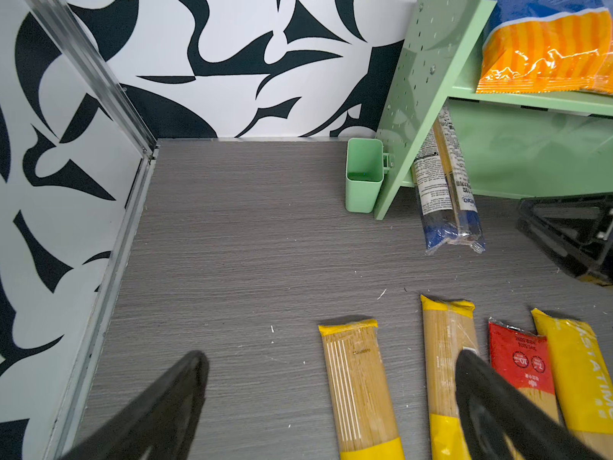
1. Are the gripper's fingertips right or left of the small green cup from this viewpoint?
A) left
B) right
A)
2. Will moving the gripper forward by 9 inches overshoot the small green cup at the fingertips?
A) Yes
B) No
B)
3. Hey, the place where the small green cup @ (x=365, y=161) is: how would the white label @ (x=426, y=165) have to move to get there, in the camera's left/right, up/down and forward/back?
A) left: 3 inches, up: 1 inch, forward: 5 inches
B) left: 3 inches, down: 1 inch, forward: 5 inches
C) right: 3 inches, up: 1 inch, forward: 5 inches
D) right: 3 inches, down: 1 inch, forward: 5 inches
A)
